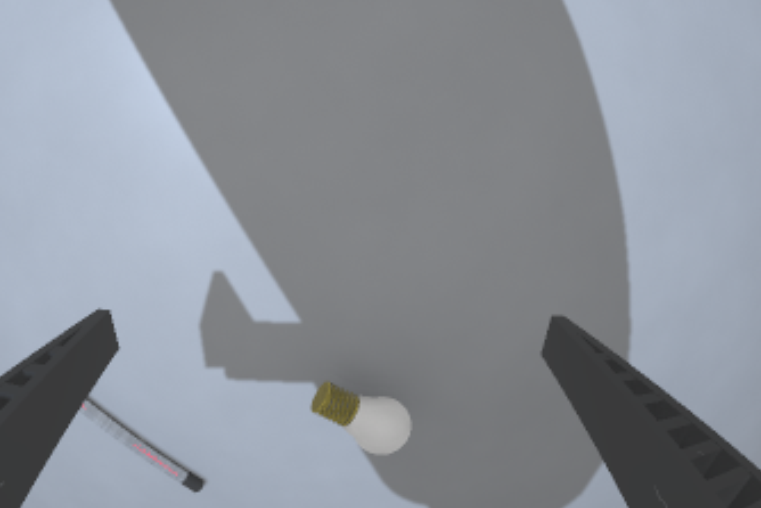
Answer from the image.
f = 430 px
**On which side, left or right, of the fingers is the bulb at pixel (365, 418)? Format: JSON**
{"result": "right"}

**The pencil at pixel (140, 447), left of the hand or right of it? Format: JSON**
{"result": "left"}

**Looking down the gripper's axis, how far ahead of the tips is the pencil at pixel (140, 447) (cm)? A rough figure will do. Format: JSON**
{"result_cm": 6}

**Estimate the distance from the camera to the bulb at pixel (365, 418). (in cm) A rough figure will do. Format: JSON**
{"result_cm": 15}

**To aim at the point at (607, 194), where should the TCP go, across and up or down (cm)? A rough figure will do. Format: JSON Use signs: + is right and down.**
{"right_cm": 11, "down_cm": -2}

